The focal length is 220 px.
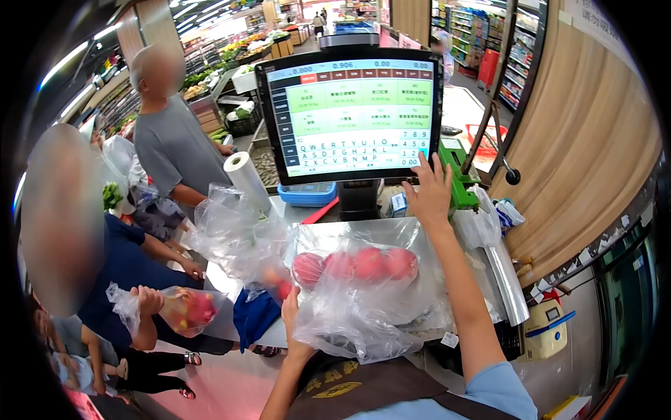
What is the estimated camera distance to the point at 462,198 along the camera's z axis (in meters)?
0.449

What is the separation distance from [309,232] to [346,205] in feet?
0.471

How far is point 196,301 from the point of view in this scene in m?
0.439

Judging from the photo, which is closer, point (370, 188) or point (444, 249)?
point (444, 249)

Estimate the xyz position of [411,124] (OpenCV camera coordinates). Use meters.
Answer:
(0.135, -0.179, 0.380)

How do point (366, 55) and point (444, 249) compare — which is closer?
point (366, 55)

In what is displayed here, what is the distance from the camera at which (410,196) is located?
0.427 meters

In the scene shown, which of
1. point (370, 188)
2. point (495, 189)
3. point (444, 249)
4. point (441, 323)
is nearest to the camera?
point (444, 249)

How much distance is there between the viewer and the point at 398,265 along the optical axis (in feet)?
1.404

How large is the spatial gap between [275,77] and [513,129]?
2.463ft

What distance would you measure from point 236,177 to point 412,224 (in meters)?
0.590

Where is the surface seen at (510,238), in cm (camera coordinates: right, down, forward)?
(64.2, 8.7, 63.2)

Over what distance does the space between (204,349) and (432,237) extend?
1.051m

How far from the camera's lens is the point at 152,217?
114.8 cm

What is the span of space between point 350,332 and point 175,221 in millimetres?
1809

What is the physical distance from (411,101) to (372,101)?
0.242ft

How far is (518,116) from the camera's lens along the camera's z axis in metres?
0.484

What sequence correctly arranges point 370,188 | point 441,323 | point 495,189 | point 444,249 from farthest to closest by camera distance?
point 495,189 > point 370,188 > point 441,323 > point 444,249

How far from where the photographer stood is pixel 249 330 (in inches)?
21.33

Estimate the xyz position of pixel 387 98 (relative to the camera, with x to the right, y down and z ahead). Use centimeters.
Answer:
(8.3, -21.7, 34.8)

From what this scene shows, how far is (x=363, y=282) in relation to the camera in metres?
0.359

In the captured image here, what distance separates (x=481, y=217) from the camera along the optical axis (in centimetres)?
64.1

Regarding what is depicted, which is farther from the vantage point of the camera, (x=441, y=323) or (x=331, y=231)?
(x=331, y=231)
